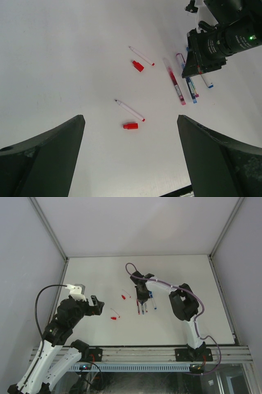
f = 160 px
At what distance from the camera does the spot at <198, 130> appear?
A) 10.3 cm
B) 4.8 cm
A
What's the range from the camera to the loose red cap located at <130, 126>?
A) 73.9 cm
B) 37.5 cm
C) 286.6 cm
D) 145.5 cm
B
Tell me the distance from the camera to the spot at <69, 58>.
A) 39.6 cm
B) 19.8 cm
A
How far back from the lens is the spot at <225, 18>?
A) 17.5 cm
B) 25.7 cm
B
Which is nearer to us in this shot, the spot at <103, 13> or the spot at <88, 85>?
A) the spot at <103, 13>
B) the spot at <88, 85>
B
